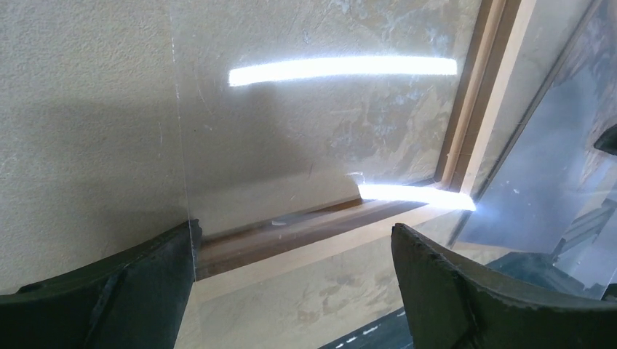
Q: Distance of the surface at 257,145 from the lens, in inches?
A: I'd say 5.8 inches.
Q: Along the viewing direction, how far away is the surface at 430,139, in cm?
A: Estimated at 21.2 centimetres.
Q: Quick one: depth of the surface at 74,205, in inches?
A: The depth is 4.7 inches.
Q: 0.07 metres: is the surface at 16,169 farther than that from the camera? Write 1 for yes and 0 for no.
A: 1
